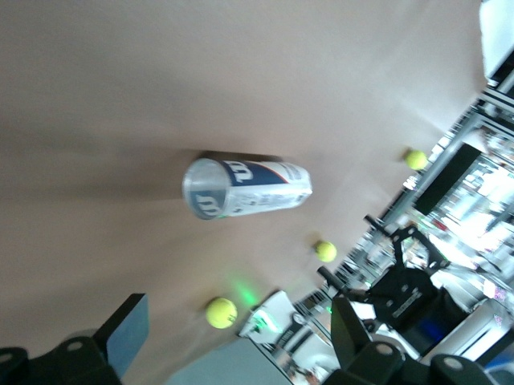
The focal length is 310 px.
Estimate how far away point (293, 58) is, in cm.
38.7
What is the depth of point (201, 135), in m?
0.366
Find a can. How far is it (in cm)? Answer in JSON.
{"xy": [220, 188], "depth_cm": 35.5}
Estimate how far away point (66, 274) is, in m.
0.359
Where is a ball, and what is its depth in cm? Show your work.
Location: (222, 310)
Edge pixels: (206, 313), (237, 313)
Size in the image = 237 - 206 = 31 px
Real size ≈ 7.2 cm
Depth = focal length × real size / size in the image = 310 × 7.2 / 31 = 72.0 cm
